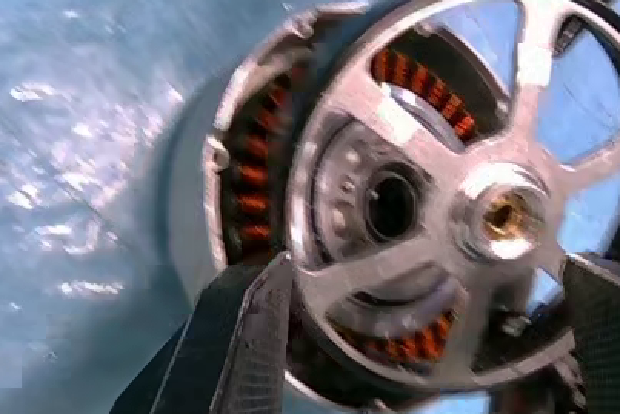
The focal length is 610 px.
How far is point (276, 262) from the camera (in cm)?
9.1
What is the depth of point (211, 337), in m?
0.073
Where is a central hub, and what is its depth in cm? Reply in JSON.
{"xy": [497, 214], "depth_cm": 10.6}
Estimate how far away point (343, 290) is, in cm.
10.5
